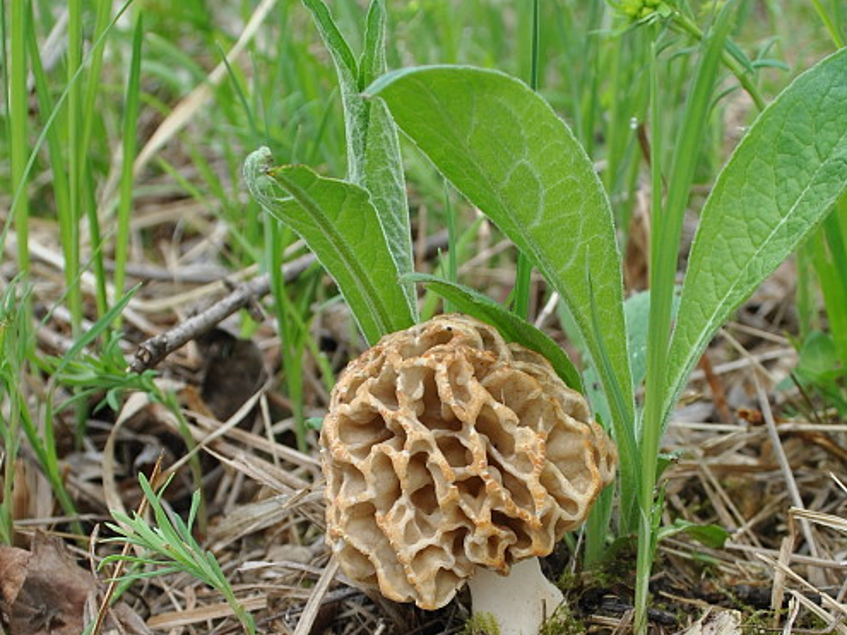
**Looking at this picture, how long is the green leaf at x=527, y=197? Roughly is fine. Don't use digits.**
ten centimetres

**Which one is closer to the lens, the dead stick at x=214, y=314 or the green leaf at x=527, y=197, in this image?**
the green leaf

